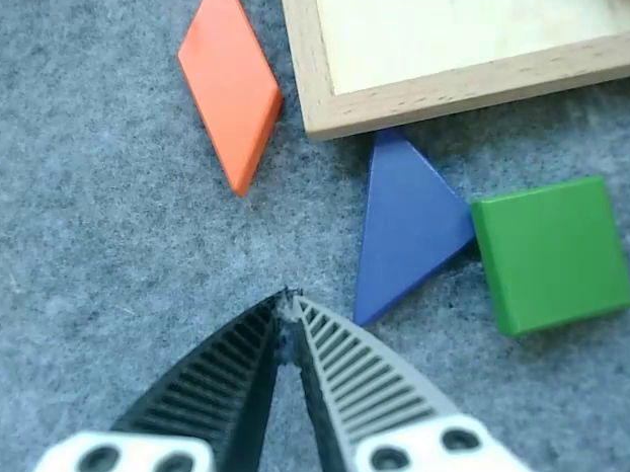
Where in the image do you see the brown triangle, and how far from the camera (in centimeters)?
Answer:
Not found.
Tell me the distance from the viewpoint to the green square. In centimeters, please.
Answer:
11.2 centimeters.
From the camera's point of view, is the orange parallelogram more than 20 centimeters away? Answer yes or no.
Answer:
No.
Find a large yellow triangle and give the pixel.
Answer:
No large yellow triangle visible.
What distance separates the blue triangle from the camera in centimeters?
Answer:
12.5 centimeters.
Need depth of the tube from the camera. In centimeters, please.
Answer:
Not visible.
